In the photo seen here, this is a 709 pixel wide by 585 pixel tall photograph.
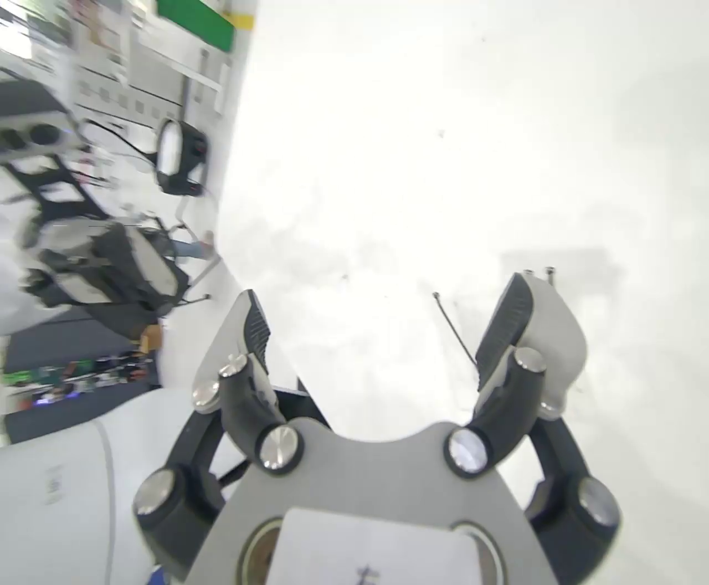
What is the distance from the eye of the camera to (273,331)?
46.2 centimetres

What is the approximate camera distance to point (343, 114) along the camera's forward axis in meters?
0.33

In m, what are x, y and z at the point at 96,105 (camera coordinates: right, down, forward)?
(-2.677, -1.609, 2.346)

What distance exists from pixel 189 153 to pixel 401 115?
294.3cm

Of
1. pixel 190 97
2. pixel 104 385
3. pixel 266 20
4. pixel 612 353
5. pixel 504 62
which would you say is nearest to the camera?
pixel 612 353

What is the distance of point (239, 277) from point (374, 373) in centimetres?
40.2

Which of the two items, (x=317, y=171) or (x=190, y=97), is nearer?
(x=317, y=171)

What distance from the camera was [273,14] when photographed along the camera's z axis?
1.444ft

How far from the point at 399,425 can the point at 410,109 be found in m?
0.36

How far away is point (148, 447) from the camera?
0.32 meters

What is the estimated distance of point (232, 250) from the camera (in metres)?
0.56

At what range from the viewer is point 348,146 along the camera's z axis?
33.0cm

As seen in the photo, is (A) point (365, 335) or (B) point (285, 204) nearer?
(A) point (365, 335)

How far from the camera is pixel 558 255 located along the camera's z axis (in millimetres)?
191

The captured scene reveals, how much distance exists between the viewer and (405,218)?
0.28 meters

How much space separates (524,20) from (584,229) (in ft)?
0.58

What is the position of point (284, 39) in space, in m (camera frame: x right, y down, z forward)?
(-0.156, -0.399, 0.420)
